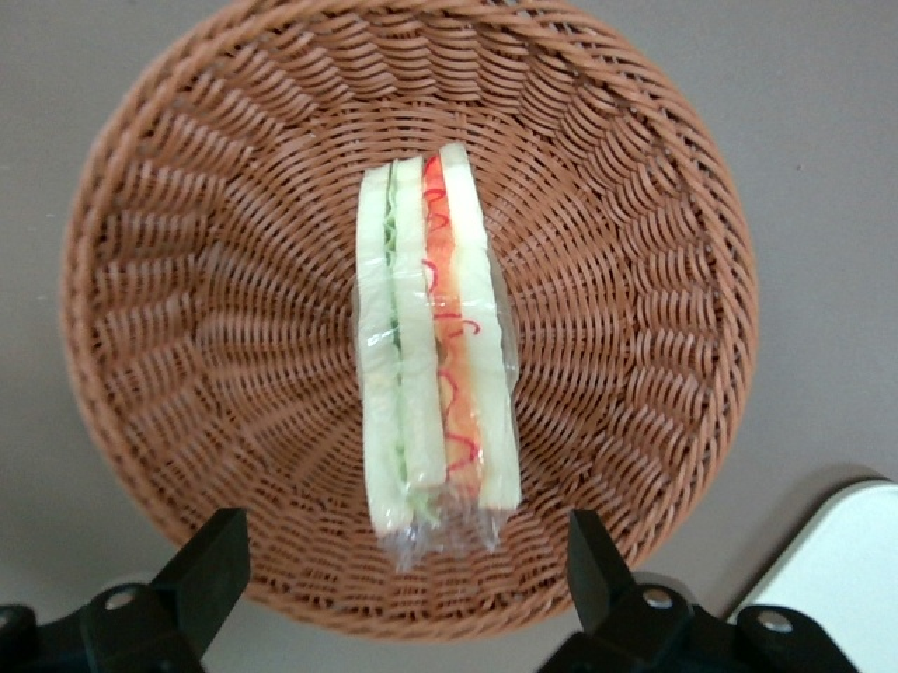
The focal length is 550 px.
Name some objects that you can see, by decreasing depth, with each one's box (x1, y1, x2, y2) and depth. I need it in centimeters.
1. white plastic object: [732, 481, 898, 673]; 31.0 cm
2. brown wicker basket: [63, 0, 756, 641]; 26.6 cm
3. wrapped sandwich: [356, 144, 521, 565]; 17.8 cm

